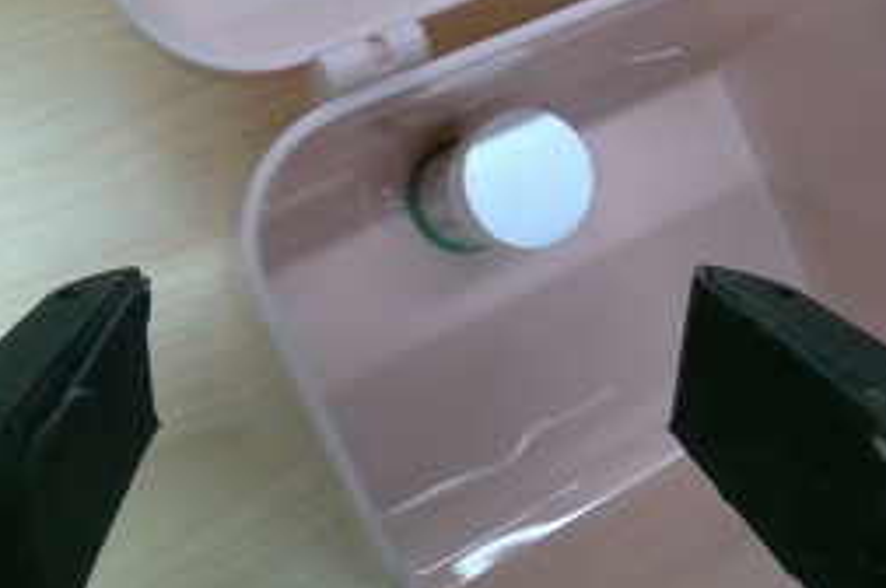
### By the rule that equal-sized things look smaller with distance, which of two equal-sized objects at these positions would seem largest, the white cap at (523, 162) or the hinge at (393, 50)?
The hinge

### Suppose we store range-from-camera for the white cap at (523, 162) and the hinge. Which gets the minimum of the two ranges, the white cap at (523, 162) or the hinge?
The hinge

